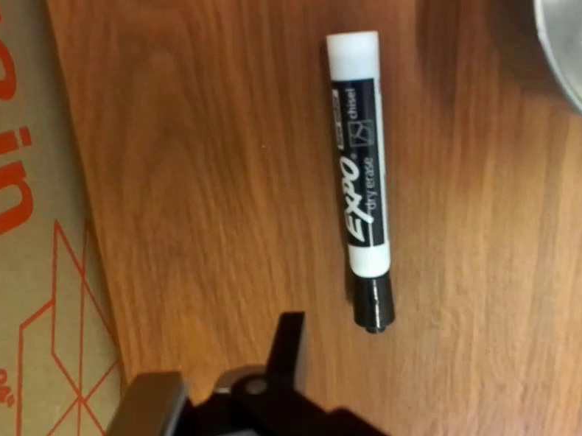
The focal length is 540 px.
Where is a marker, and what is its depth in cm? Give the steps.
Position in the image: (362, 177)
Edges: (352, 33), (377, 333)
Size in the image = sqrt((377 - 352)^2 + (333 - 33)^2) = 301 px
Actual size ≈ 11.7 cm
Distance from the camera = focal length * actual size / size in the image = 540 * 11.7 / 301 = 21.0 cm
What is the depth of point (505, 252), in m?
0.232
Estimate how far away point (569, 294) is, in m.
0.240
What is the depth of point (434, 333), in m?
0.248
